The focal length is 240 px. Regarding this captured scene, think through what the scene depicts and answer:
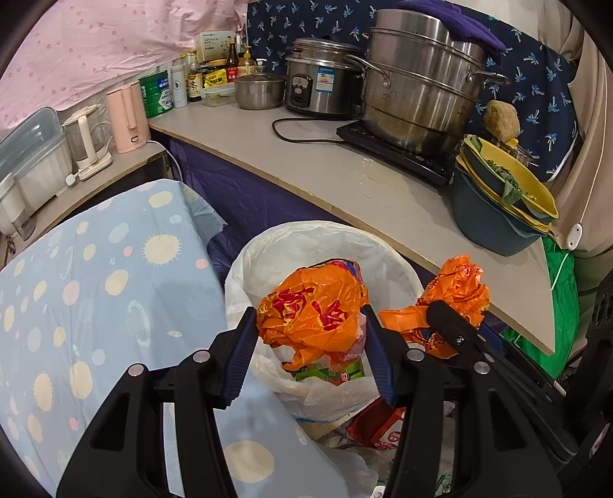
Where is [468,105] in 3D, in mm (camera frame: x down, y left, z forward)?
(-298, -337, 339)

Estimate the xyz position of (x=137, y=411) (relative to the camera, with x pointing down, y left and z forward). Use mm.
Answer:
(46, 48, 41)

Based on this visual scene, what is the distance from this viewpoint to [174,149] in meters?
0.730

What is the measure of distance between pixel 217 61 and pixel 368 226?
1.055 meters

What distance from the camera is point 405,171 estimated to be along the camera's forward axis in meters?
0.476

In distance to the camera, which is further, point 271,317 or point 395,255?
point 395,255

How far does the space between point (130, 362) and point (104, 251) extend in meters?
0.207

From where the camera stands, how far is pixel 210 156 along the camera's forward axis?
0.621m

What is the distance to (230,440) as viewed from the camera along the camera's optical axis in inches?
6.76

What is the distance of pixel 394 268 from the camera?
12.92 inches

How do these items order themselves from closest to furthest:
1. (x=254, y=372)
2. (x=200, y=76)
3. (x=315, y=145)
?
(x=254, y=372) < (x=315, y=145) < (x=200, y=76)

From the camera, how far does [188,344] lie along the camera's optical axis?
9.25 inches

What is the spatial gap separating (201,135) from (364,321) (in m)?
0.624

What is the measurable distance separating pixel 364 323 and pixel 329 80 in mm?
674

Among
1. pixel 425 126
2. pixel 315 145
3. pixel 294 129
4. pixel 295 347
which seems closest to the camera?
pixel 295 347

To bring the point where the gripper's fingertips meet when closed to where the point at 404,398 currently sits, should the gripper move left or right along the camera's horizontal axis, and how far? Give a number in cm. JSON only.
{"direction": "right", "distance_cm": 3.1}

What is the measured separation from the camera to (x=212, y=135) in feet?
1.729

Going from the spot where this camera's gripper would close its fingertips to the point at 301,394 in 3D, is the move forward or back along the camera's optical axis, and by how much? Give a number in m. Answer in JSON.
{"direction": "forward", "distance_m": 0.062}

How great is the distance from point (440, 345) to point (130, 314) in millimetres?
343

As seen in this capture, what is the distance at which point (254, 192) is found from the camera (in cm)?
60.0

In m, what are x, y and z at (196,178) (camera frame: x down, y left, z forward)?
(-0.248, 0.391, 0.742)

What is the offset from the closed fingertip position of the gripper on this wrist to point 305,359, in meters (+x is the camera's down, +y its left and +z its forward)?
(0.015, 0.000, -0.033)

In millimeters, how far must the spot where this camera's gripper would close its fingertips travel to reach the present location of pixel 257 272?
208

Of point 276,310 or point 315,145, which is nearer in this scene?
point 276,310

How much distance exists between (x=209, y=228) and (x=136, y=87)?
57.2 cm

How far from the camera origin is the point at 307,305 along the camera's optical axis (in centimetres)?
10.0

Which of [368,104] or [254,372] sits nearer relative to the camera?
[254,372]
